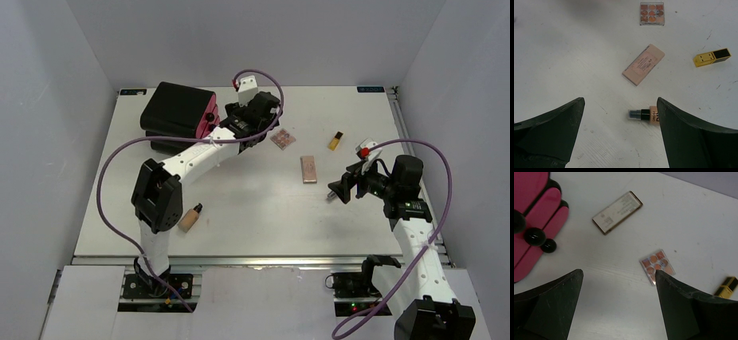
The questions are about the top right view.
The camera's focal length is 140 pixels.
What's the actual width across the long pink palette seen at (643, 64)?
4.6 centimeters
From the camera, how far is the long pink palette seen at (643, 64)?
32.0 centimeters
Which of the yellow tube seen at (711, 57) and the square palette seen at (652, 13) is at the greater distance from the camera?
the square palette
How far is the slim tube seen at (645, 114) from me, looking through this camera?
26.8 centimeters
